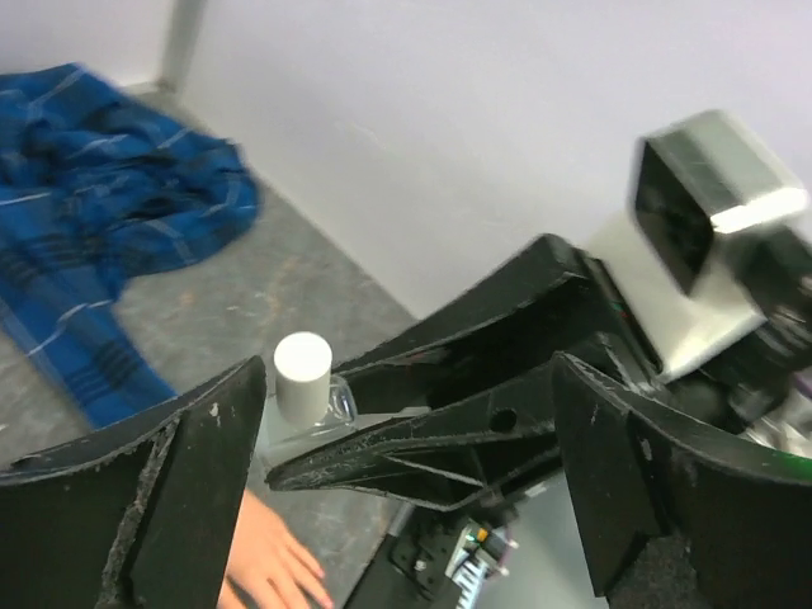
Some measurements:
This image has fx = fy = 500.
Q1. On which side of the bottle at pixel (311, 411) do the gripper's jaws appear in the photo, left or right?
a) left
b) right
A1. b

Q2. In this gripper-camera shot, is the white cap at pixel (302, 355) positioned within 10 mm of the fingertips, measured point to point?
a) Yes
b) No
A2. b

